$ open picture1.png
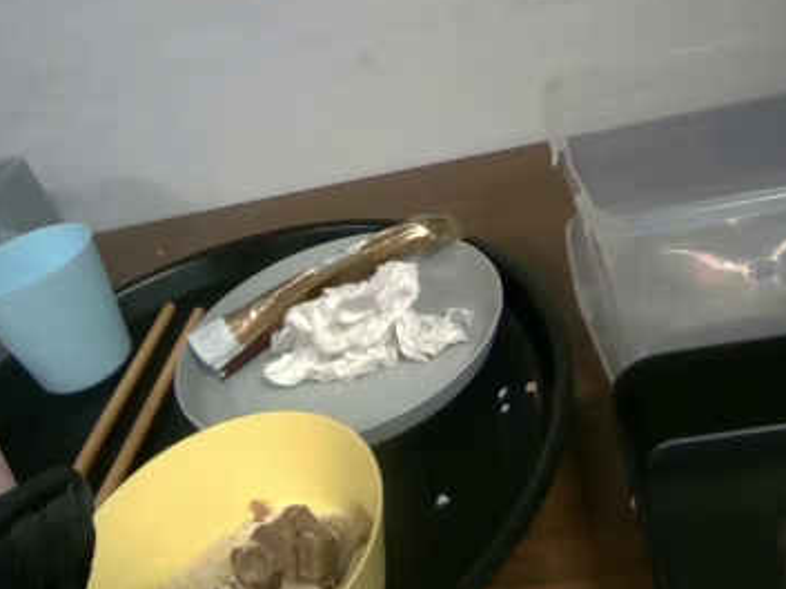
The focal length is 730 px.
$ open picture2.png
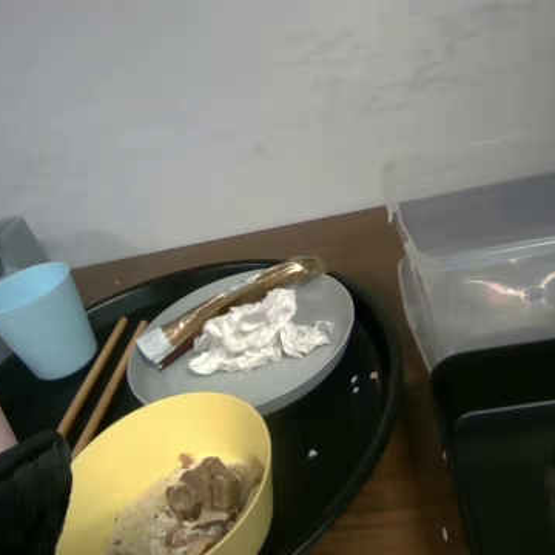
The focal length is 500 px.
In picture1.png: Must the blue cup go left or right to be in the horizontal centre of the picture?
right
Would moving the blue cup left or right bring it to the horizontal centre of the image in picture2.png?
right
